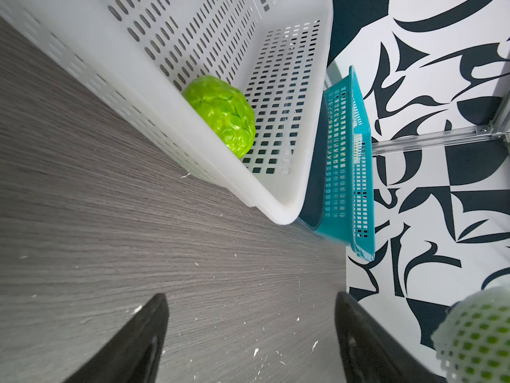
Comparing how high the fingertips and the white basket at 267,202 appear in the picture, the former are lower.
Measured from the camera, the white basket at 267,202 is 13.3cm away.
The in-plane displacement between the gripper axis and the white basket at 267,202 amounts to 1.3cm to the right and 1.8cm up.
